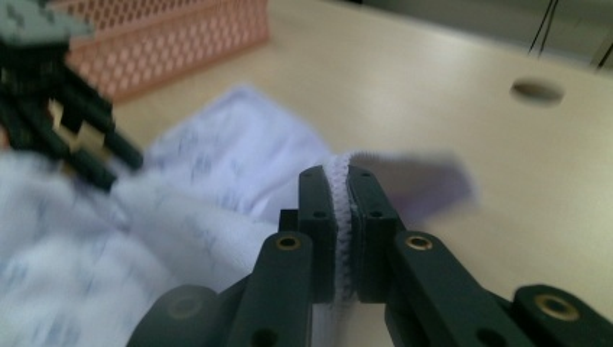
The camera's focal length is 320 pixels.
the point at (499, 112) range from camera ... 32.3 cm
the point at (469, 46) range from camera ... 43.0 cm
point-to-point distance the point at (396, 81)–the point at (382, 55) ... 7.3 cm
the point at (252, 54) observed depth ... 47.2 cm
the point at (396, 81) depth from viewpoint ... 38.2 cm
